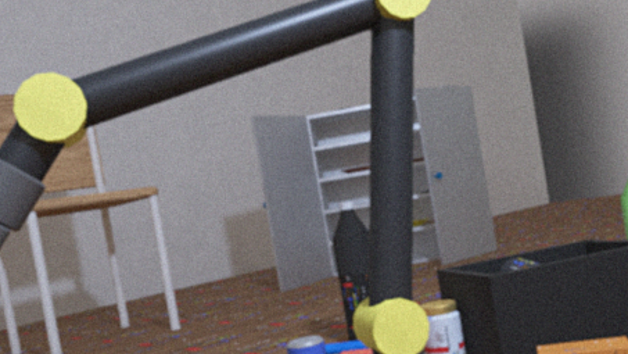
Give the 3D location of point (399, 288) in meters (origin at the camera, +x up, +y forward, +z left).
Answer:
(-0.127, 0.807, -0.098)

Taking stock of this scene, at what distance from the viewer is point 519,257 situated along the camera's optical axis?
1.25 m

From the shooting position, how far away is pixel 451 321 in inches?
43.88

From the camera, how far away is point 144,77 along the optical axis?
76.0 centimetres

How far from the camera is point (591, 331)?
1067mm

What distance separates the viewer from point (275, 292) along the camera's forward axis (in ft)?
9.34

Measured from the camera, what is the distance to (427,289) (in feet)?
7.21

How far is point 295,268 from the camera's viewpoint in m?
2.87

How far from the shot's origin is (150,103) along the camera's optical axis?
77.8 cm

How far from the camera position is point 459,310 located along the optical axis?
1.16 metres
